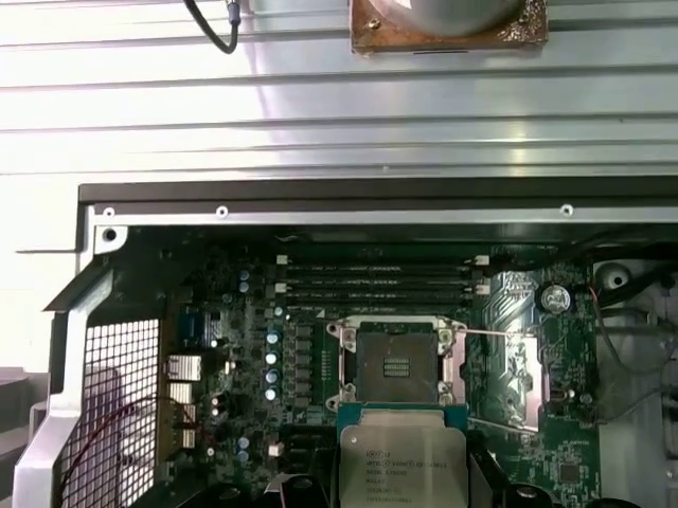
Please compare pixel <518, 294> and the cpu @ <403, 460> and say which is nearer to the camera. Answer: cpu @ <403, 460>
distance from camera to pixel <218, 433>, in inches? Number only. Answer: 12.1
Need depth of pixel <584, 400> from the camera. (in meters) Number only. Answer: 0.296
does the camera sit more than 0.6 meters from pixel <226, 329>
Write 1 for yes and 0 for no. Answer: 0
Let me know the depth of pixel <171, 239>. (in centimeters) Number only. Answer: 23.3
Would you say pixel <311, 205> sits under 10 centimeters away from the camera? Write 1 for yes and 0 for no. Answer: 0
